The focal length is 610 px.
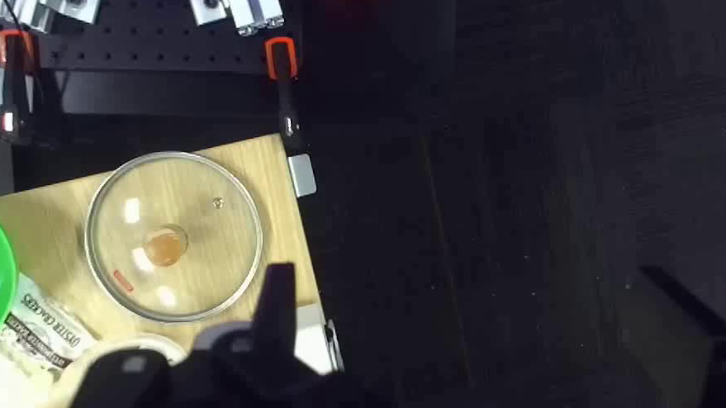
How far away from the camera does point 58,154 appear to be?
63.5cm

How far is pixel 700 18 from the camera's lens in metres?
1.400

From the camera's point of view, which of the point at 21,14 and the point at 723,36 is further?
the point at 723,36

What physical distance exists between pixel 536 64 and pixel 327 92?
91.1cm

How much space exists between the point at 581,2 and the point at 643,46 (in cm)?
17.7

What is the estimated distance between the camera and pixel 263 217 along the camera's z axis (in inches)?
23.49

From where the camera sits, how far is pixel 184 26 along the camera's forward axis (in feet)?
1.895

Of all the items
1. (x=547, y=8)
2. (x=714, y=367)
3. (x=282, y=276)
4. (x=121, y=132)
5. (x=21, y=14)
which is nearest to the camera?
(x=714, y=367)

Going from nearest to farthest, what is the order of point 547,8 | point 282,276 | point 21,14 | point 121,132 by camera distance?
1. point 282,276
2. point 21,14
3. point 121,132
4. point 547,8

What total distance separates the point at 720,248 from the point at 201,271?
1313mm

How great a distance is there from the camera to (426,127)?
1.362 m

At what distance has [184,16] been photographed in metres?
0.577

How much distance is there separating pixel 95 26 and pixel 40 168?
17.6 cm

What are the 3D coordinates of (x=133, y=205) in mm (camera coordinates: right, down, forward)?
(-222, 1, 583)

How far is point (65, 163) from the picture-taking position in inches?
25.03

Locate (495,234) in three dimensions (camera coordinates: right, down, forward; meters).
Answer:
(0.305, 0.072, 1.397)

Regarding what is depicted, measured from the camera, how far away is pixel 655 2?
4.554ft

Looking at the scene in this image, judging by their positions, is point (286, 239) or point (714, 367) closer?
point (714, 367)

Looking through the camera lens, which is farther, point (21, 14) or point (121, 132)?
point (121, 132)

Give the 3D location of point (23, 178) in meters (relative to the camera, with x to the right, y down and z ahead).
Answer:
(-0.370, -0.027, 0.655)

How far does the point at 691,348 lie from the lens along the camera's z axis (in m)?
0.131

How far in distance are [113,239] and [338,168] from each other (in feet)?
2.612

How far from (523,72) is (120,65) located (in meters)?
1.007
